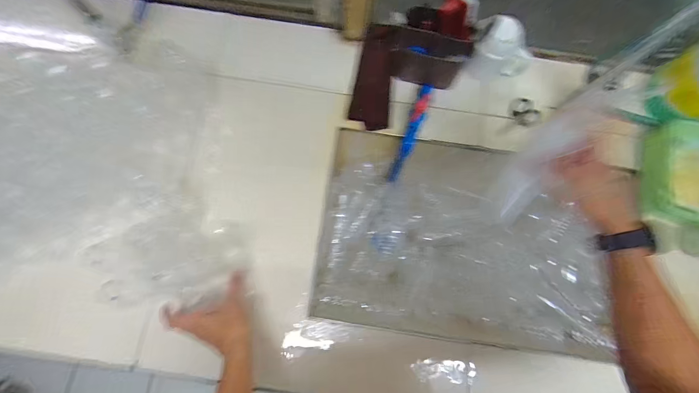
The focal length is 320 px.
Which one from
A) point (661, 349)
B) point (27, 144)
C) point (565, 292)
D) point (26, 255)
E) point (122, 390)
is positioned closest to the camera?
point (661, 349)

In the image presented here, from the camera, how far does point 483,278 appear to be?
0.747 metres

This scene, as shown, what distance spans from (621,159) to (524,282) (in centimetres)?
35.2

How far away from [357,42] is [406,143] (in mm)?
262

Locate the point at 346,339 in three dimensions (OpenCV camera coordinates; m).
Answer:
(-0.005, 0.269, 0.603)

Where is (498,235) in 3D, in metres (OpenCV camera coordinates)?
(0.359, 0.095, 0.774)

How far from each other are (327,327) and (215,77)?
0.586 m

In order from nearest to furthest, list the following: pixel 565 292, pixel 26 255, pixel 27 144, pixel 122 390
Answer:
pixel 27 144 < pixel 26 255 < pixel 565 292 < pixel 122 390

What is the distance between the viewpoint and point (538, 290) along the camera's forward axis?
0.722 meters

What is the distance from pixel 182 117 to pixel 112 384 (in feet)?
4.111

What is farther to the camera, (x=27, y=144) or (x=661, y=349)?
(x=27, y=144)

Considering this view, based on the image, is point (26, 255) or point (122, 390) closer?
point (26, 255)

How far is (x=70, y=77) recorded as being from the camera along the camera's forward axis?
20.79 inches

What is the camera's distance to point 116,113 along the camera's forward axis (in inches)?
22.75

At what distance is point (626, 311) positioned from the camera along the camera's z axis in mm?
374

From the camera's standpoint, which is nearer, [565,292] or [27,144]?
[27,144]

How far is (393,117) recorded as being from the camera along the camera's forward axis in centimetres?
69.8

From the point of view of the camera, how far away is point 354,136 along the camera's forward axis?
71.0 cm

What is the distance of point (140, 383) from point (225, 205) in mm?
1115

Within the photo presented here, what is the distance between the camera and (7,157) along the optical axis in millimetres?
497

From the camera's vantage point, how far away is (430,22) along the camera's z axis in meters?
0.626

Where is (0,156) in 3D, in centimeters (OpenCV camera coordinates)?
(-53.4, -6.1, 49.3)

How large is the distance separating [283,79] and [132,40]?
0.990ft
